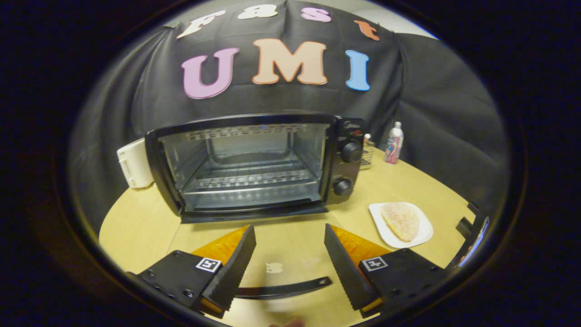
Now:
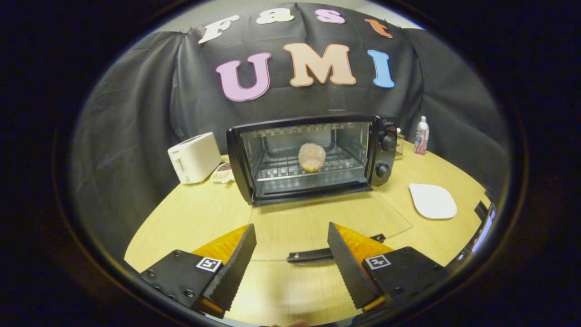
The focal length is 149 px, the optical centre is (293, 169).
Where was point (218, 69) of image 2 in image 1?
[183, 64]
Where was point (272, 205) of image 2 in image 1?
[204, 222]
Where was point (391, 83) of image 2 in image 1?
[366, 86]
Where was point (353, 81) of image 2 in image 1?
[323, 81]
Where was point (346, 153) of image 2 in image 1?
[300, 162]
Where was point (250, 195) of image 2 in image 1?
[178, 210]
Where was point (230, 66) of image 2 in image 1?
[196, 61]
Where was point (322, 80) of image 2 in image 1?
[288, 78]
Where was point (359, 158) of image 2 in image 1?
[313, 170]
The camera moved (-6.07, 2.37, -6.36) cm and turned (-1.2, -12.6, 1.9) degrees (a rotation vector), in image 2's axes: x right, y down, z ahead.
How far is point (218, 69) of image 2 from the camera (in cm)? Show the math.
Same point in image 1: (183, 64)
Lens distortion: too large to triangulate
Depth by eye ≈ 54.9 cm
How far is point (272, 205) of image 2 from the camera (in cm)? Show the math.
Same point in image 1: (204, 222)
Lens distortion: too large to triangulate
Depth by eye ≈ 32.3 cm
